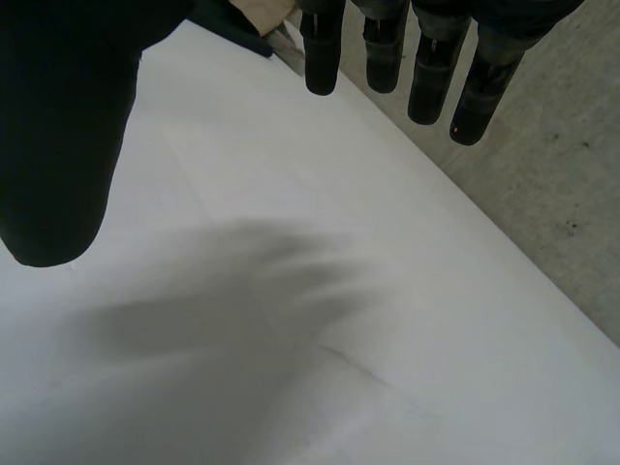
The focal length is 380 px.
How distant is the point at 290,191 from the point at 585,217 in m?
0.485

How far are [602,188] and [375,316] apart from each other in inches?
19.08

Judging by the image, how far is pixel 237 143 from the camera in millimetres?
301

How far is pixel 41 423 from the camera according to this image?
0.358ft

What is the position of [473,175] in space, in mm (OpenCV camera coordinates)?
(284, -91, 649)

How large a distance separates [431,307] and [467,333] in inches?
1.41

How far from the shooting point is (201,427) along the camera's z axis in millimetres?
134

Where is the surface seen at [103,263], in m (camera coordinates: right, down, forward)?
(-0.084, 0.014, 0.156)

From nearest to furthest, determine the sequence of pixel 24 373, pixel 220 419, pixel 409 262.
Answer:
pixel 24 373 < pixel 220 419 < pixel 409 262

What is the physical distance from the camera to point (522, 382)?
287mm

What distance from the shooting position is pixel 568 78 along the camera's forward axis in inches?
21.82

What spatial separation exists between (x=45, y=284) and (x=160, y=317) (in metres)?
0.043

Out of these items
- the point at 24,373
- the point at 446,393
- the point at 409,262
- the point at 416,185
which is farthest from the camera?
the point at 416,185

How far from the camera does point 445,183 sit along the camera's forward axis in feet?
2.031

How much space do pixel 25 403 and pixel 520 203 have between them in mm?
653

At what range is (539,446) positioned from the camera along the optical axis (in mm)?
239

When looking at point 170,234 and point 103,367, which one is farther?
point 170,234

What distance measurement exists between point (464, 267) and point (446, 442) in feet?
0.734

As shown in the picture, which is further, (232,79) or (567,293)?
(567,293)

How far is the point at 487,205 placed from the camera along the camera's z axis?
63.4 centimetres

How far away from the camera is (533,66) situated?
58.3 cm

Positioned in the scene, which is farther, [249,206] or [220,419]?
[249,206]

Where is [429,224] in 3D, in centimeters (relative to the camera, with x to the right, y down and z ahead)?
(13.6, -0.6, 42.2)
